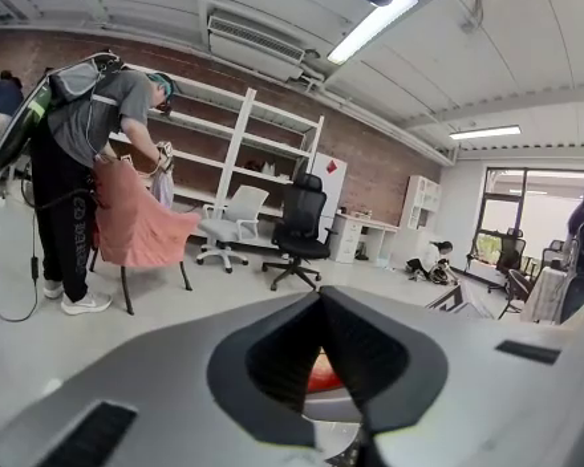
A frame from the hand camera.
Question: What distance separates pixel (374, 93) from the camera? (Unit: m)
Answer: Around 2.52 meters

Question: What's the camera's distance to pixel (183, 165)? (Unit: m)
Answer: Around 2.37 meters

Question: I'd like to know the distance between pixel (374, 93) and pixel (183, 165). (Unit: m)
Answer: Around 3.10 meters

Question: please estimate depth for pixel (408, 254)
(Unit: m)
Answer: Around 3.54 meters

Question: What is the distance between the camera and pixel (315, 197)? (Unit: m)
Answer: Around 2.16 meters

